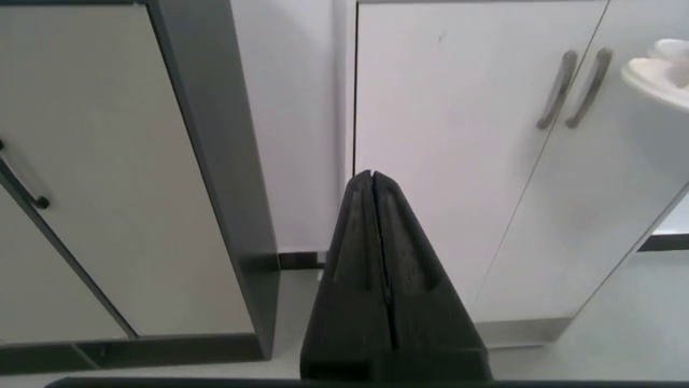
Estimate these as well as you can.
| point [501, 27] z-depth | 35.4cm |
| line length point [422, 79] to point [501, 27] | 9.1cm |
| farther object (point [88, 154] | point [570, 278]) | Point [570, 278] |
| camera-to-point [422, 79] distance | 38.0cm |
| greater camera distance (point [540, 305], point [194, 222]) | Point [540, 305] |
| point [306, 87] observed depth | 65.3cm |
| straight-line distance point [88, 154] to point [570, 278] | 77.2cm |
